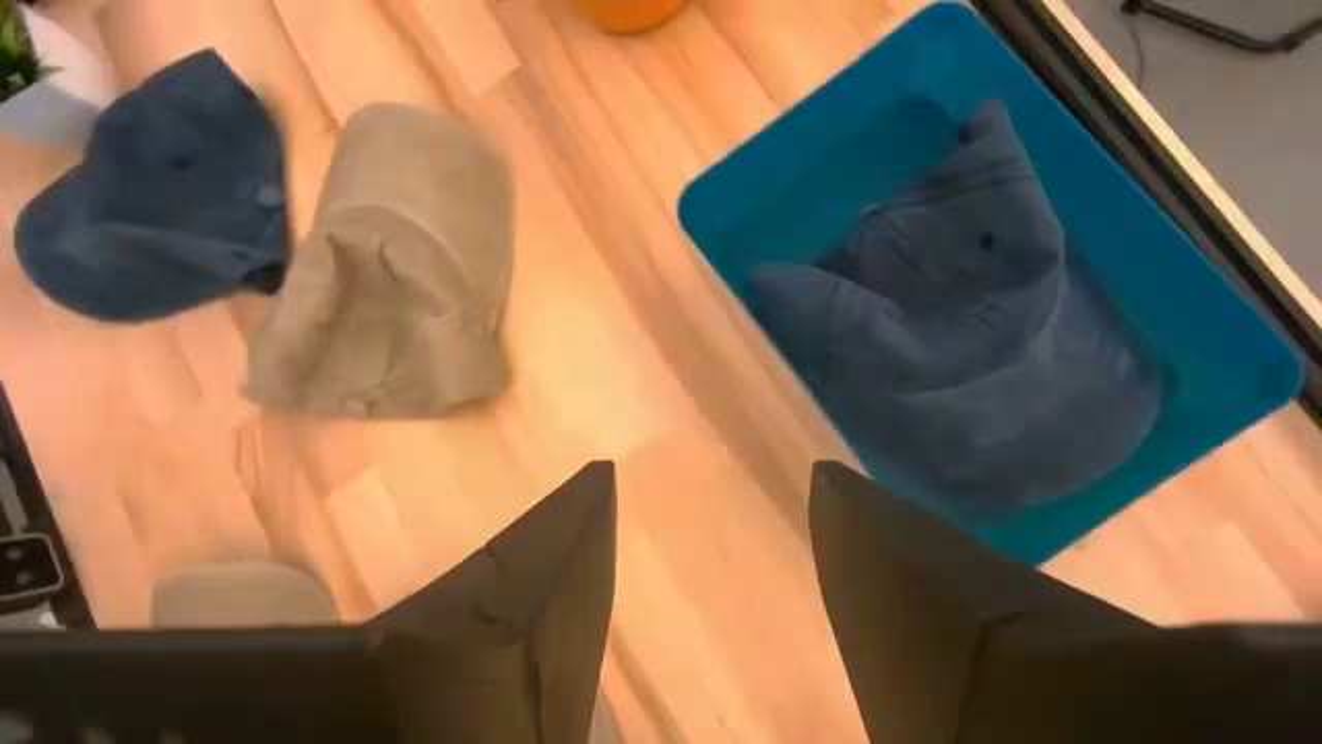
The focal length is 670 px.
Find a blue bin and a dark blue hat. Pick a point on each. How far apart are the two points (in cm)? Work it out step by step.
Blue bin: at (777, 199), depth ≈ 41.2 cm
Dark blue hat: at (953, 333), depth ≈ 31.5 cm
Difference in the image plane ≈ 11.0 cm
Depth difference = 41.2 - 31.5 = 9.7 cm
Distance = √(difference in the image plane² + depth difference²) = √(11.0² + 9.7²) = 14.7 cm
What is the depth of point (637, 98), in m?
0.441
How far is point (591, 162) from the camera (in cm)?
44.2
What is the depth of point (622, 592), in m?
0.404
